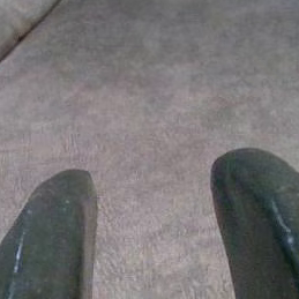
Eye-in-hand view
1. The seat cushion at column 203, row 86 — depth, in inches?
13.0 inches
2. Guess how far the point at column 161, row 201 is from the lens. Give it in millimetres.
266 millimetres
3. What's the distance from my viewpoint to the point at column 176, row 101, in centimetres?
31.8 centimetres
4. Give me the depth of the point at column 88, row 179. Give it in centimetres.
8.3 centimetres
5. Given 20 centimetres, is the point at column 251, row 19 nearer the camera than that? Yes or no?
no
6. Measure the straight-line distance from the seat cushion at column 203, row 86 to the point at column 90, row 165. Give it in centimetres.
10.0 centimetres
